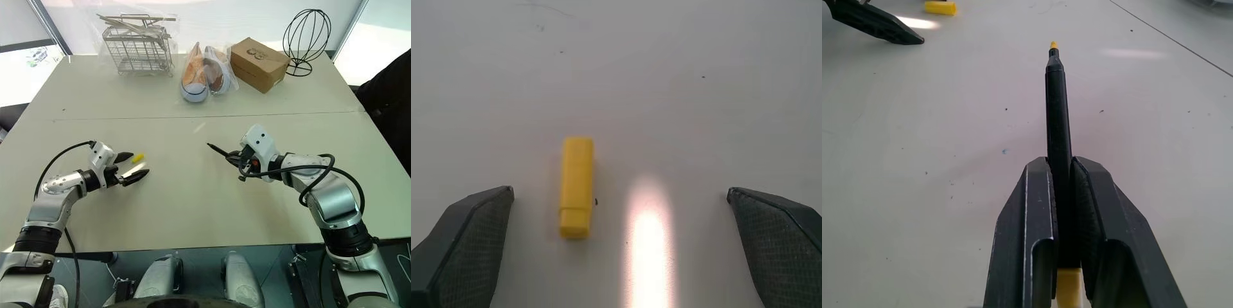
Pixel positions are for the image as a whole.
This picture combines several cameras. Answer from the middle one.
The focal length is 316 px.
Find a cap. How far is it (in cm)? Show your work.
Pixel: (575, 187)
Opposite edges: (576, 137), (576, 239)
Apparent span = 239 − 137 = 102 px
Real span ≈ 3.4 cm
Depth = focal length × real span / apparent span = 316 × 3.4 / 102 = 10.5 cm
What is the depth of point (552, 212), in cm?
10.5
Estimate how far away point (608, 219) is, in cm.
10.4
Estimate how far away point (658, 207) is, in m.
0.106
